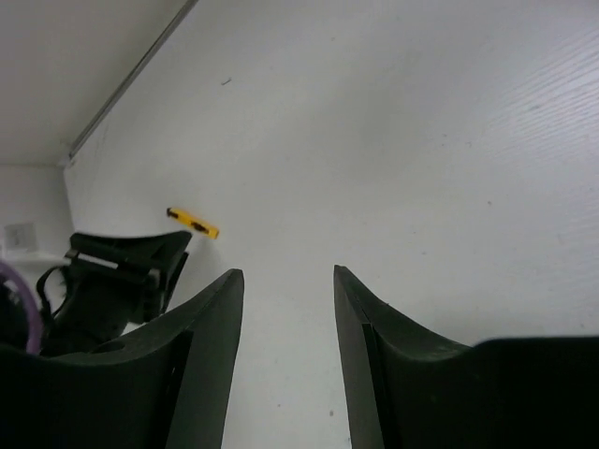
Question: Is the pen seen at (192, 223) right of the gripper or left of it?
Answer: Left

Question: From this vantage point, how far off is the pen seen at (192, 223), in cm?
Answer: 46.9 cm

